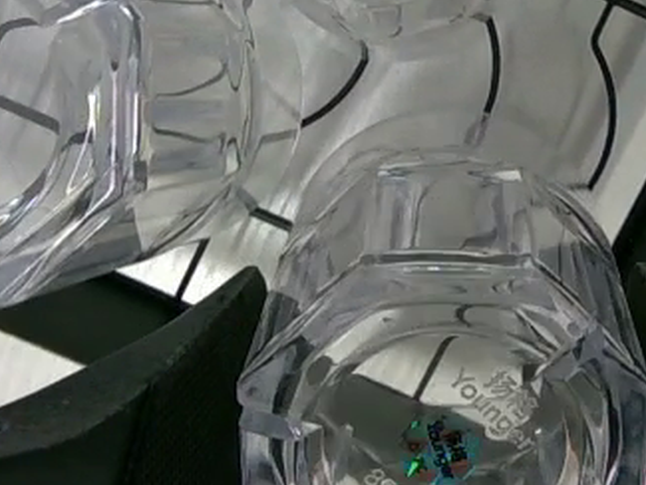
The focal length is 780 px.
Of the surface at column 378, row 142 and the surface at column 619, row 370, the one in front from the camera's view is the surface at column 619, row 370.
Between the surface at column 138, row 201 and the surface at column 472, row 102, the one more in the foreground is the surface at column 138, row 201.
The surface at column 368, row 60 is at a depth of 0.226 m.
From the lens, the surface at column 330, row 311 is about 0.112 m away.
